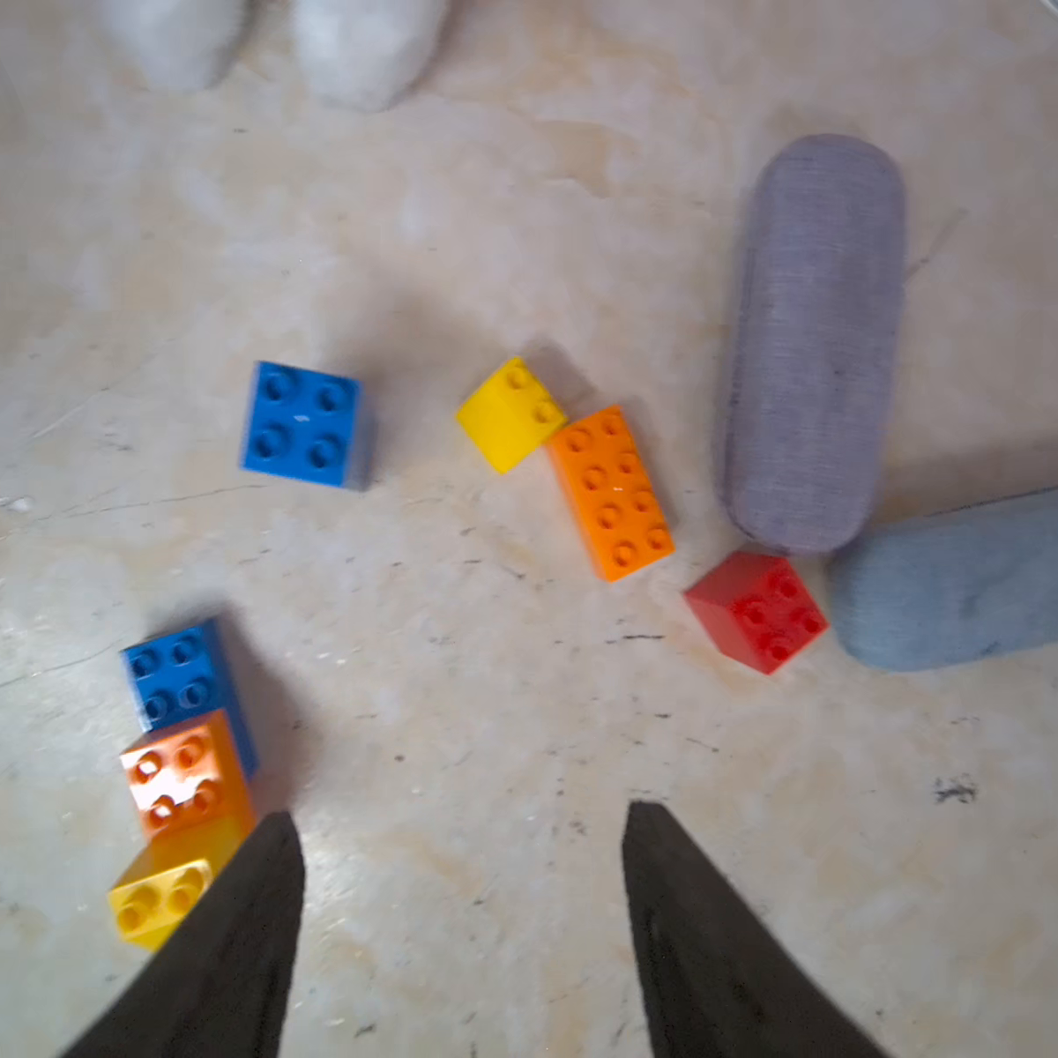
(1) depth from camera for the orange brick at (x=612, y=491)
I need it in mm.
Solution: 250 millimetres
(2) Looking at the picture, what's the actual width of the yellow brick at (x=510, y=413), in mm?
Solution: 35 millimetres
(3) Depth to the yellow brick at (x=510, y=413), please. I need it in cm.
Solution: 23.6 centimetres
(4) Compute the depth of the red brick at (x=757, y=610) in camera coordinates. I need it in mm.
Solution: 235 millimetres
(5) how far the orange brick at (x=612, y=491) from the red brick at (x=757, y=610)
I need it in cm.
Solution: 7.1 centimetres
